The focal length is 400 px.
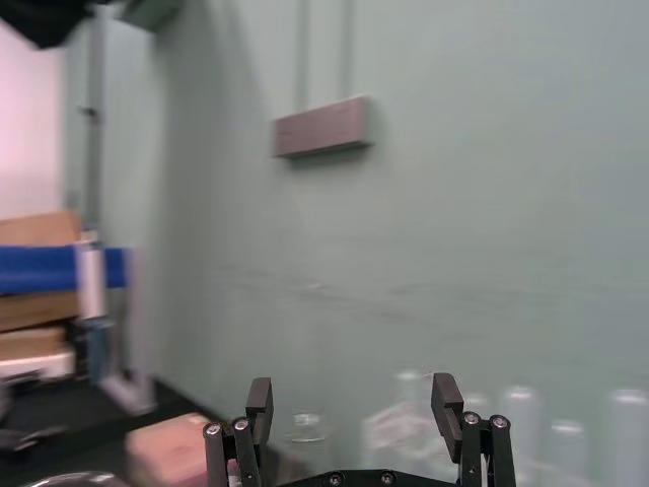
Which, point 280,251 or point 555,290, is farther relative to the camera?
point 280,251

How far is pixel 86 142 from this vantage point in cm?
205.1

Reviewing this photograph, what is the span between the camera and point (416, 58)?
728 millimetres

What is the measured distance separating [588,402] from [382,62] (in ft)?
2.199

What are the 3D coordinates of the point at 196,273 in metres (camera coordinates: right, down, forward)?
(-0.418, 0.074, 1.260)

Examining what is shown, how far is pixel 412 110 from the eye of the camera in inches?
28.89

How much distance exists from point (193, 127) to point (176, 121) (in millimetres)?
120

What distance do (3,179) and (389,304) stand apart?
93.35 inches

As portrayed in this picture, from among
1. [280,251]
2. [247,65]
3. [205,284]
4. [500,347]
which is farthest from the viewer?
[205,284]

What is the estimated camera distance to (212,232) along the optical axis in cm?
119.5

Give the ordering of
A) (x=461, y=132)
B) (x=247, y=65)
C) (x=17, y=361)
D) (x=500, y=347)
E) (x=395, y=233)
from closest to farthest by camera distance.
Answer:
1. (x=500, y=347)
2. (x=461, y=132)
3. (x=395, y=233)
4. (x=247, y=65)
5. (x=17, y=361)

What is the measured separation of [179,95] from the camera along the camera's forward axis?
134.3 centimetres

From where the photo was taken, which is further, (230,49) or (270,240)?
(230,49)

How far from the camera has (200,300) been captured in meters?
1.239

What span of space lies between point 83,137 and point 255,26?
1500 millimetres

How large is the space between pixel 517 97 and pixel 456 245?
245 mm

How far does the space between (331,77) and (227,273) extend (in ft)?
1.953

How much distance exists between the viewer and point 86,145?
2051mm

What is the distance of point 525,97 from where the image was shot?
0.599 m

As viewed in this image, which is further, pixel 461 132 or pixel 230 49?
pixel 230 49

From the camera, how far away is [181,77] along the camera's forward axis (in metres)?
1.338

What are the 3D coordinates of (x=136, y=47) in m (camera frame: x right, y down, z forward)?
(-0.777, -0.821, 1.601)

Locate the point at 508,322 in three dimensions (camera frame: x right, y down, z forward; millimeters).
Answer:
(278, 112, 614)
